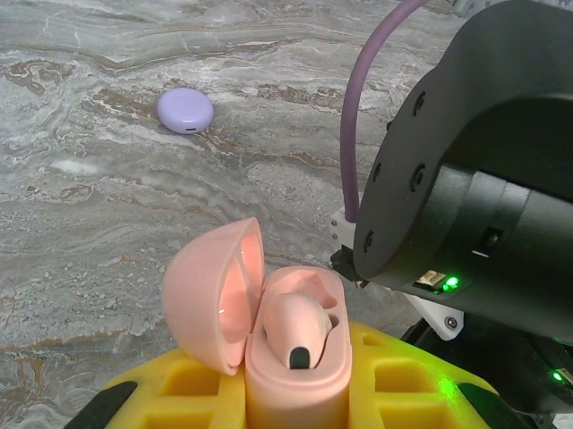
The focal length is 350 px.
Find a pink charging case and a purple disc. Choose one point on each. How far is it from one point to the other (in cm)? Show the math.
Pink charging case: at (218, 294), depth: about 5.9 cm
Purple disc: at (183, 107), depth: about 31.1 cm
Gap in the image plane: about 13.7 cm
Depth gap = 31.1 - 5.9 = 25.2 cm
Total distance = sqrt(gap in the image plane^2 + depth gap^2) = sqrt(13.7^2 + 25.2^2) = 28.7 cm
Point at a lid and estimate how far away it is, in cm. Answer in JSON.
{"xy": [213, 277], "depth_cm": 6.2}
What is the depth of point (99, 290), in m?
0.23
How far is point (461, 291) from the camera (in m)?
0.08
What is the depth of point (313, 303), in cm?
6.9
